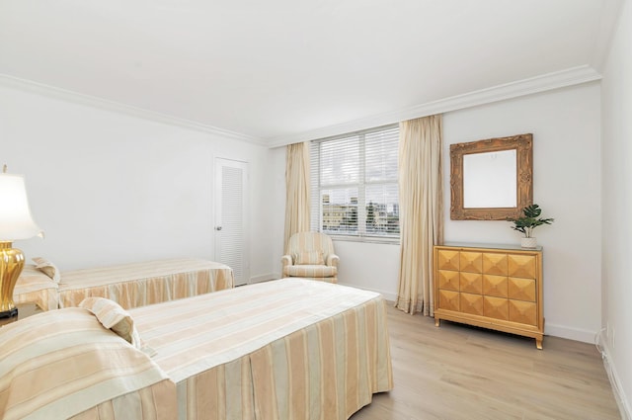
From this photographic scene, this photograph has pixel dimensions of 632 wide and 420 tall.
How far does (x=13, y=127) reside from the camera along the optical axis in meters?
3.25

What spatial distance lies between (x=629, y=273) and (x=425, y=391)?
4.85 ft

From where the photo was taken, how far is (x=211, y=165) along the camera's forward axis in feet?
16.6

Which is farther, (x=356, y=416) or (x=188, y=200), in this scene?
(x=188, y=200)

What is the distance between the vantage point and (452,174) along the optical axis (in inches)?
152

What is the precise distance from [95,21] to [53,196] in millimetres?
2189

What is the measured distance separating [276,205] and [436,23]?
4.24 meters

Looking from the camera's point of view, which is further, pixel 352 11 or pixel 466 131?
pixel 466 131

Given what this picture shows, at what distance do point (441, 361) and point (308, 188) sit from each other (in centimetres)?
343

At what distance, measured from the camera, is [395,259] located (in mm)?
4484

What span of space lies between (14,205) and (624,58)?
356 cm

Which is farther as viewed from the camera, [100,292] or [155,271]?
[155,271]

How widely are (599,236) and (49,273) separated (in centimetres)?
509

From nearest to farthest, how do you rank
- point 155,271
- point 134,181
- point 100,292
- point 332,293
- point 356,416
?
point 356,416 → point 332,293 → point 100,292 → point 155,271 → point 134,181

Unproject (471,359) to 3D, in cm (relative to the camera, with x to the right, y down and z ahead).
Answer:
(137, 131, 275)

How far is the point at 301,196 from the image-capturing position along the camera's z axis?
5.48 metres

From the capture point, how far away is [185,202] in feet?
15.4

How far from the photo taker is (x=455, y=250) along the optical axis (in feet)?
11.3

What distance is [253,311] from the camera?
75.0 inches

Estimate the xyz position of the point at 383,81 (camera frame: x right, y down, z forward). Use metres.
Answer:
(0.70, -1.33, 3.26)

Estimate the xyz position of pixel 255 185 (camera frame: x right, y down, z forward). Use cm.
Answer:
(-112, -45, 577)

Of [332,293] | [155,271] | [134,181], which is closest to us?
[332,293]

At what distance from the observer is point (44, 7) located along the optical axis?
2.09 metres
